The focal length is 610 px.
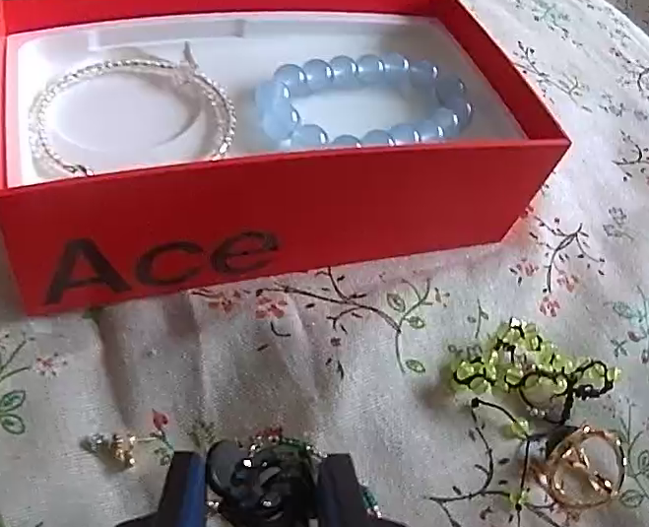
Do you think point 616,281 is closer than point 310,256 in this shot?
No

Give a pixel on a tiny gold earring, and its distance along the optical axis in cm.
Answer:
(119, 448), 15.6 cm

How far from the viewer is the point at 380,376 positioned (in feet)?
0.589

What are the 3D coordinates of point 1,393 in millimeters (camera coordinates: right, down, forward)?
(-91, 36, 152)

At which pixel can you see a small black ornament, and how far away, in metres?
(265, 490), 0.122 metres

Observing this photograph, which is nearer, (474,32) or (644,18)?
(474,32)

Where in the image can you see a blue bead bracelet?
(363,100)

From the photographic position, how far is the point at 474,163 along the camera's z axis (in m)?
0.179

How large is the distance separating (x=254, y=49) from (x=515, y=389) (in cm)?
14.4

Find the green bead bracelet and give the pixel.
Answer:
(531, 376)

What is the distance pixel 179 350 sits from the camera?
0.571 ft

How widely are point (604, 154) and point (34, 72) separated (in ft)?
0.874

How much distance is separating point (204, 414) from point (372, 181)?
82 millimetres

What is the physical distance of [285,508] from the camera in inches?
4.71

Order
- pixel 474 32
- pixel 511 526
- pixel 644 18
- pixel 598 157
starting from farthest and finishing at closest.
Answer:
pixel 644 18 > pixel 598 157 > pixel 474 32 > pixel 511 526

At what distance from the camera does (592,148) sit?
293 millimetres

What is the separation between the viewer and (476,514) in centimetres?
16.1

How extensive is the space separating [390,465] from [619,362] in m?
0.107

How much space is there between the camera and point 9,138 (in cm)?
15.0

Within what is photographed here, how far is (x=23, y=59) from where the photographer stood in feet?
0.565

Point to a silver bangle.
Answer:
(132, 120)

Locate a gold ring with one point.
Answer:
(580, 465)

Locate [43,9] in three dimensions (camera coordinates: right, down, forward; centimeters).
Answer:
(-9.1, -8.8, 17.6)
